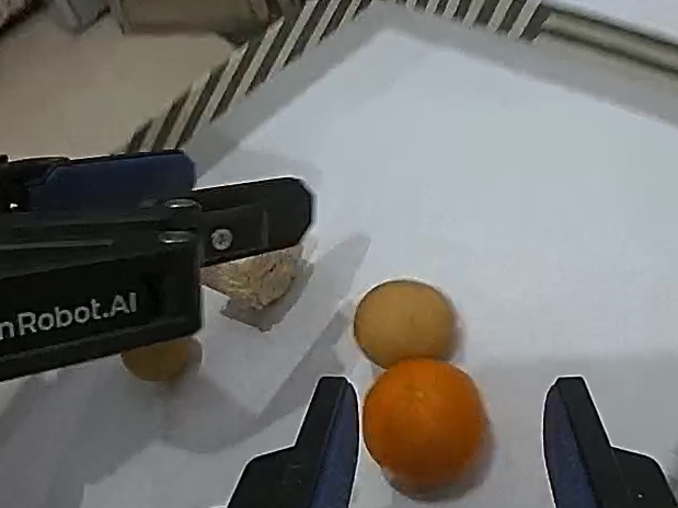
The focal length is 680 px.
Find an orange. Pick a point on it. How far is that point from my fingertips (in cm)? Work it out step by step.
Where the fingertips would meet: at (445, 414), depth ≈ 12.9 cm
Orange: at (424, 427), depth ≈ 15.7 cm
Ahead = object depth - fingertip depth = 15.7 - 12.9 = 2.8 cm
Right of the fingertips ≈ -0.5 cm
Down from the fingertips ≈ 1.1 cm
Distance = sqrt(ahead^2 + right^2 + down^2) = sqrt(2.8^2 + (-0.5)^2 + 1.1^2) = 3.0 cm
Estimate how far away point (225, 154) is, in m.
0.279
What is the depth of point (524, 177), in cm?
23.4
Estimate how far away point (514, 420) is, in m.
0.177
